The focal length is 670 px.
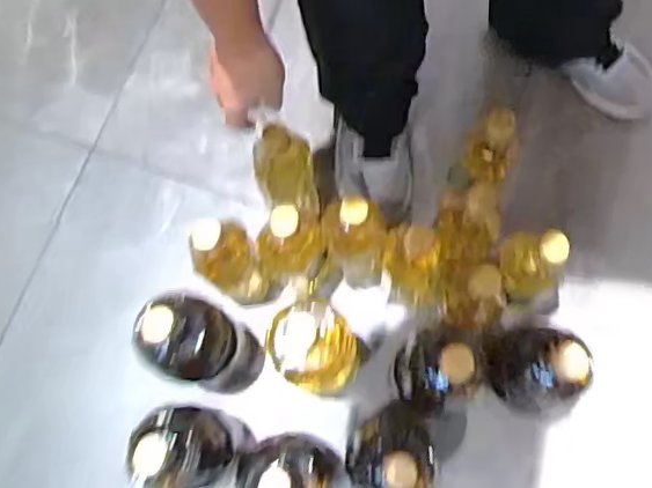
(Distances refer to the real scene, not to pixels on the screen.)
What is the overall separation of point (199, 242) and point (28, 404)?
423 millimetres

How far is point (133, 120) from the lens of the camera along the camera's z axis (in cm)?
107.7

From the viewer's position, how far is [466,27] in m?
1.028

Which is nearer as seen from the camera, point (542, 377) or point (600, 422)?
point (542, 377)

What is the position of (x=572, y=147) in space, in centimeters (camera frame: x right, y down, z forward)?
(39.2, -15.4, 104.9)

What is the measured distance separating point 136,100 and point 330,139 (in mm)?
318

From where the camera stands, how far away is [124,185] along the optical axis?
1.044 meters

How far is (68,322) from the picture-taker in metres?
0.999

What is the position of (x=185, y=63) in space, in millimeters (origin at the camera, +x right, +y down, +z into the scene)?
(-225, -292, 1090)

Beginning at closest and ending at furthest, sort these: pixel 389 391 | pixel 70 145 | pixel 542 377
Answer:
1. pixel 542 377
2. pixel 389 391
3. pixel 70 145

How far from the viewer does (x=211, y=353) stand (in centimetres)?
77.1

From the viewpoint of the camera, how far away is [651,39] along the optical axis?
1050 mm

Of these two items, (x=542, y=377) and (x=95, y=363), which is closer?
(x=542, y=377)

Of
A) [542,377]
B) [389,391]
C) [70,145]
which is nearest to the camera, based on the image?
[542,377]

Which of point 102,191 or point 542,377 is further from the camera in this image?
point 102,191

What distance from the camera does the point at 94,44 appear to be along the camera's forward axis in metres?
1.110

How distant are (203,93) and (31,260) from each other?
0.368 meters

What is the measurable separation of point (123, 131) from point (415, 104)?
0.460m

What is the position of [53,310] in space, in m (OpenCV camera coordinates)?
(-0.397, 0.097, 0.999)

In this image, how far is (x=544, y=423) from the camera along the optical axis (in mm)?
945

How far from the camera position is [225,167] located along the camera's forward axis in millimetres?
1032

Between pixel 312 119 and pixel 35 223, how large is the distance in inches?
17.81

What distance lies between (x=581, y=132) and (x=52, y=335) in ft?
2.828
